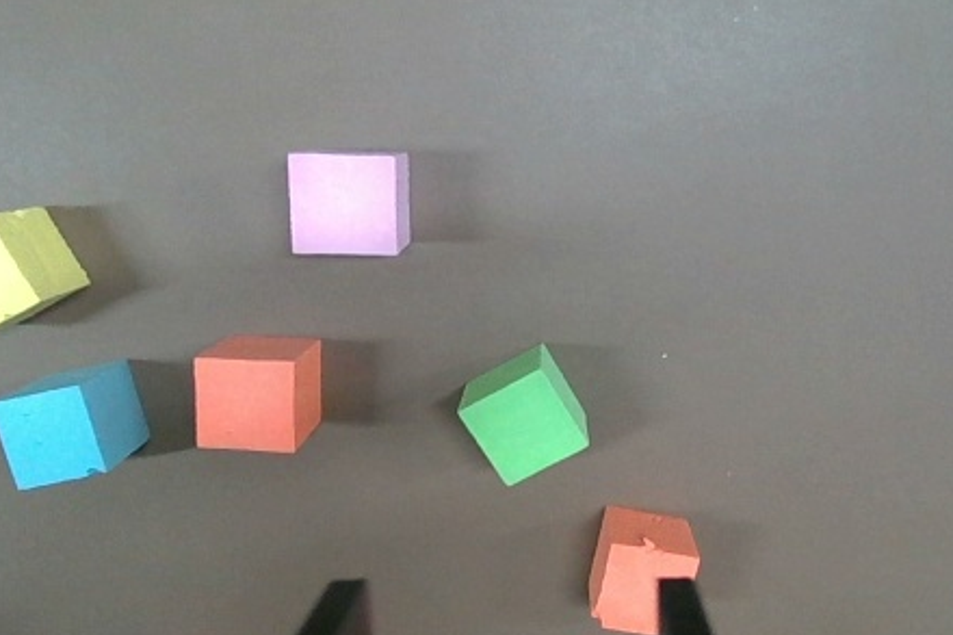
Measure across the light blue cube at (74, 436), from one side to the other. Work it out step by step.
Real size ~ 6.5 cm
Opposite edges: (56, 376), (86, 476)
Size in the image = sqrt((86 - 56)**2 + (476 - 376)**2) = 104 px
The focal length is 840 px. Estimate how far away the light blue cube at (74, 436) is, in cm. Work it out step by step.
Depth = focal length * real size / size in the image = 840 * 6.5 / 104 = 52.5 cm
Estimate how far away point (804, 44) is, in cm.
53.4
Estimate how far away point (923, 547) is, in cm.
61.0
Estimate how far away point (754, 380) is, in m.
0.581
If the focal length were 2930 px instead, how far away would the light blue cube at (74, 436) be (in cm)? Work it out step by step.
Depth = focal length * real size / size in the image = 2930 * 6.5 / 104 = 183.1 cm
